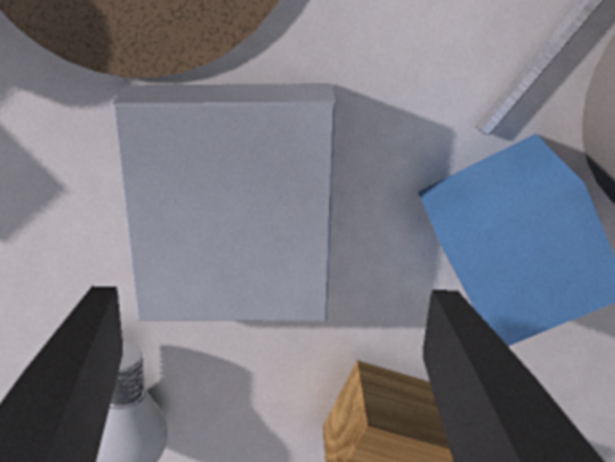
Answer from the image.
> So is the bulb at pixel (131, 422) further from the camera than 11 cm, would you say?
yes
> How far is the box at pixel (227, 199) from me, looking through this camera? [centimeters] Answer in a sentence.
Along the camera's viewing axis, the box at pixel (227, 199) is 20.8 cm out.
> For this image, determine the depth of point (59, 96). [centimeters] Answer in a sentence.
The range from the camera to point (59, 96) is 21.3 cm.
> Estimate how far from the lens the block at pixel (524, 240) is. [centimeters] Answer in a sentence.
The block at pixel (524, 240) is at a depth of 19.7 cm.
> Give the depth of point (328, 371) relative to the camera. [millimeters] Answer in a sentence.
The estimated depth of point (328, 371) from the camera is 265 mm.
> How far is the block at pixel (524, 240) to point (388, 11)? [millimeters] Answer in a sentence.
The actual distance between the block at pixel (524, 240) and point (388, 11) is close to 76 mm.
